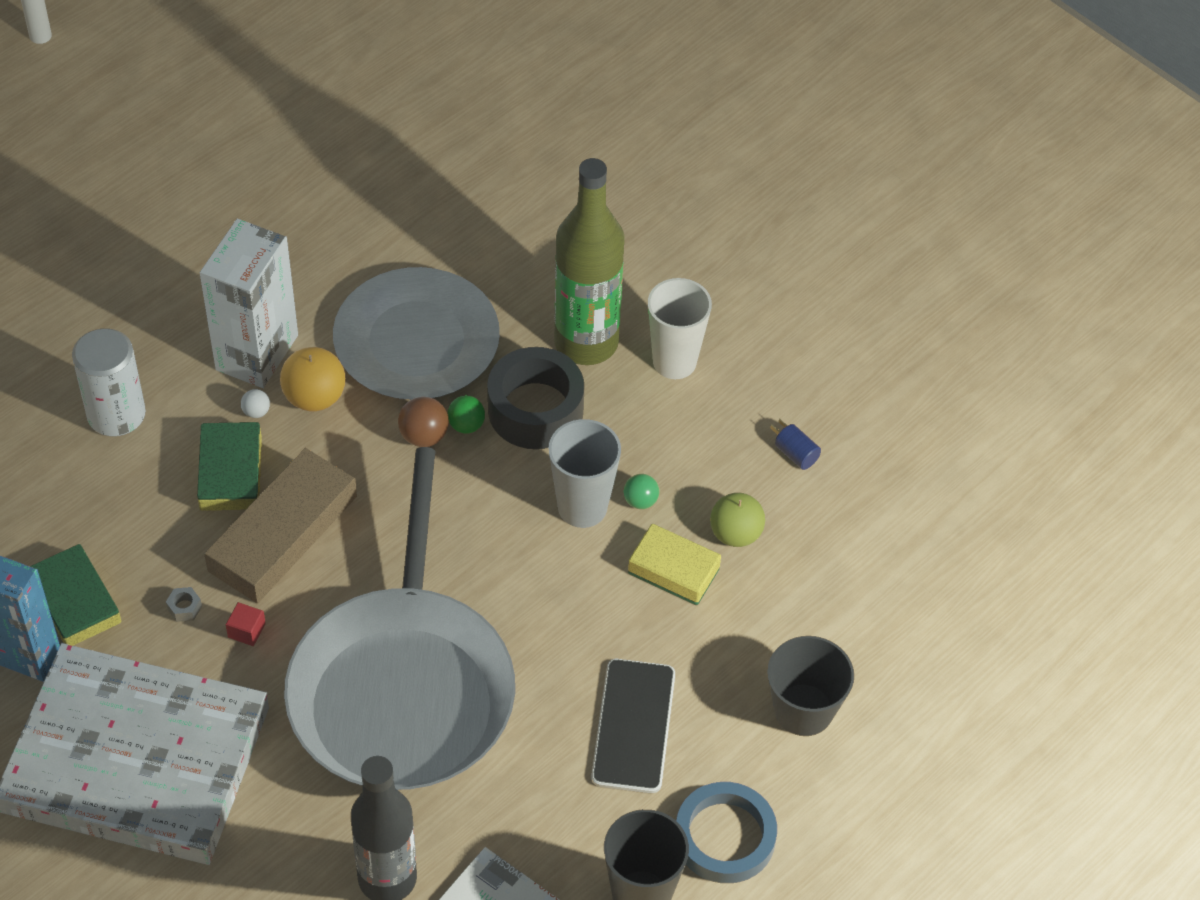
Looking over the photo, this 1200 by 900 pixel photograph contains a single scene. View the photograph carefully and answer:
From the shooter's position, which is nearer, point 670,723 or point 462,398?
point 670,723

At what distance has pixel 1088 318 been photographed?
2.953m

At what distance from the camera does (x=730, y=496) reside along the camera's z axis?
273.2 centimetres

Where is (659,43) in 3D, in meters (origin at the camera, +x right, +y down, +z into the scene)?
(0.076, -0.520, 3.190)

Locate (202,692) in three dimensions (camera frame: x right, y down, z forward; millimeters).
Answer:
(-414, 252, 2594)

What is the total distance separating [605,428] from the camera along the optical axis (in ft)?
8.872

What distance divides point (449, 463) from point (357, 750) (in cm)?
37.6

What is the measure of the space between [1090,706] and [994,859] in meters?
0.215

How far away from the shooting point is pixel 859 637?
2.694 m

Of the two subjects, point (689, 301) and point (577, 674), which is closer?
point (577, 674)

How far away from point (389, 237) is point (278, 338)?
0.225 metres

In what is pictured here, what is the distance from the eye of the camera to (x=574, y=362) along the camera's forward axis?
2.835m

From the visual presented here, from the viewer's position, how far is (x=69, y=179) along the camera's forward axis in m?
3.033

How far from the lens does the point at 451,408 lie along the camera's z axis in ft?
9.218

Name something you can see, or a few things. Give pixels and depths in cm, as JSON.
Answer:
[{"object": "cup", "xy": [809, 683], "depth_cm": 265.1}, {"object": "ball", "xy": [423, 421], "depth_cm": 277.8}]

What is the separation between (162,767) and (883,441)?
2.923 ft

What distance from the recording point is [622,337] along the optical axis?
291.8 centimetres
